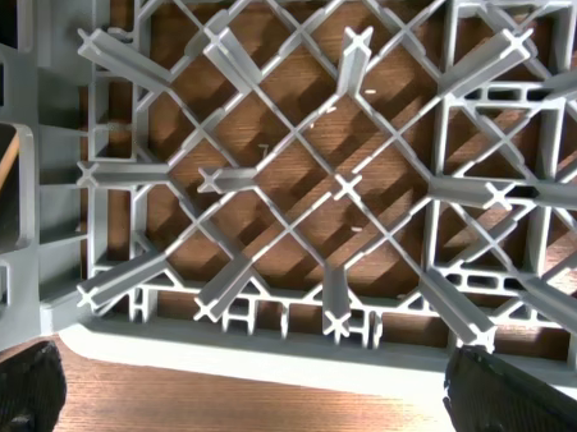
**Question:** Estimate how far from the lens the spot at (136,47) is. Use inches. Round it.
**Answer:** About 9in.

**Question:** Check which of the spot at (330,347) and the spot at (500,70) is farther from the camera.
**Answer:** The spot at (330,347).

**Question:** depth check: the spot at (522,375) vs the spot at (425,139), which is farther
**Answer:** The spot at (425,139).

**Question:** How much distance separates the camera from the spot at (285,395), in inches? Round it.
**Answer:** About 11in.

